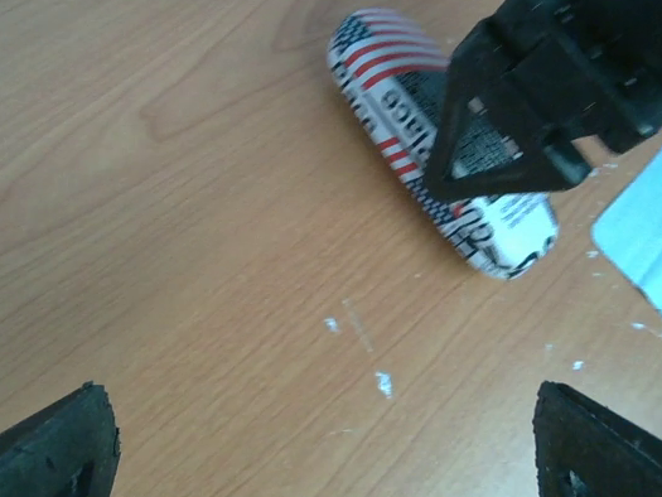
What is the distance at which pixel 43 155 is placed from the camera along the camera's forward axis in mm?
241

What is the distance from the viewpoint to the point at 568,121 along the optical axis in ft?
0.548

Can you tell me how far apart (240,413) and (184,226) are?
0.094 m

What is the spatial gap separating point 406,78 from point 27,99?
0.647 ft

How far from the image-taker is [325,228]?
0.262 meters

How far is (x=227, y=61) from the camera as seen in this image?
0.281 metres

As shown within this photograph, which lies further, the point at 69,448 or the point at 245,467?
the point at 245,467

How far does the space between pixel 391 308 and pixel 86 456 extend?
0.188 m

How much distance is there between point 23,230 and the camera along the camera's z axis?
0.228m

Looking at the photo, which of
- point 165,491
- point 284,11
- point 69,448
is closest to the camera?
point 69,448

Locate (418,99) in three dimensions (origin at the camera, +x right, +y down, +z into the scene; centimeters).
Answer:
(4.4, -7.5, 24.7)

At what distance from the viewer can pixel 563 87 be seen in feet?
0.531

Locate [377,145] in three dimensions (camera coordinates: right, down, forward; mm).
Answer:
(27, -59, 285)

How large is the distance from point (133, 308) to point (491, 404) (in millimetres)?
182

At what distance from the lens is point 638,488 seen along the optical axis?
6.5 cm

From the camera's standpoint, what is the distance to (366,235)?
0.873 feet

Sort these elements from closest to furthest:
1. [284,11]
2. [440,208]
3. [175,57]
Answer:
1. [440,208]
2. [175,57]
3. [284,11]

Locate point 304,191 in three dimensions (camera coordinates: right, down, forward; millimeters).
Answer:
(-14, -31, 266)

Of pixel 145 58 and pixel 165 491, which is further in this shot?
pixel 145 58

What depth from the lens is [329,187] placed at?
27.0 centimetres

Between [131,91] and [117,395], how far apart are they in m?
0.158

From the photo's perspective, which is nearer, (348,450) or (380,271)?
(348,450)

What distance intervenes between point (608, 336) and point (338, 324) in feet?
0.506
